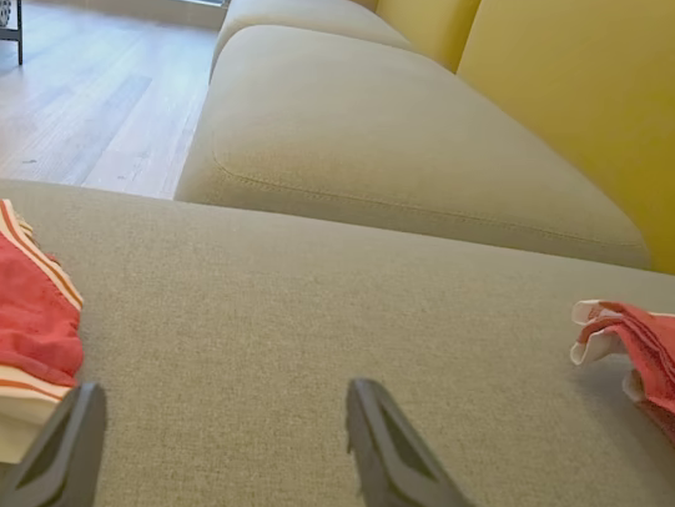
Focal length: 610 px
Input: Compute the depth of the surface at (x=408, y=279) in camera coordinates. Measure in cm. Leave out the unit.
Output: 43.0
Input: What's the length of the vector from the surface at (x=408, y=279) to the surface at (x=280, y=356) (cm)? Leave out the unit.
Output: 14.6
Input: The surface at (x=458, y=31) vs the surface at (x=397, y=501): is the first one nearer the camera?
Output: No
